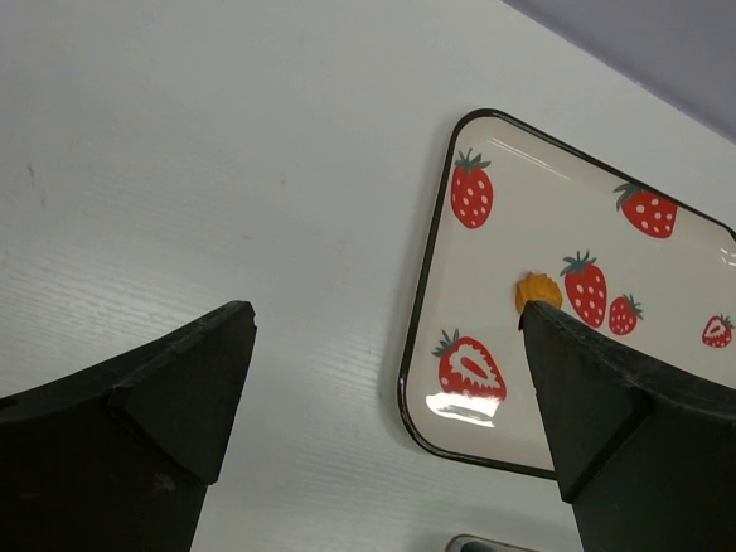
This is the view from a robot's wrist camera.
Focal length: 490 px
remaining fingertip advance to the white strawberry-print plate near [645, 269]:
19 cm
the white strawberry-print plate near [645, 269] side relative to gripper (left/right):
Right
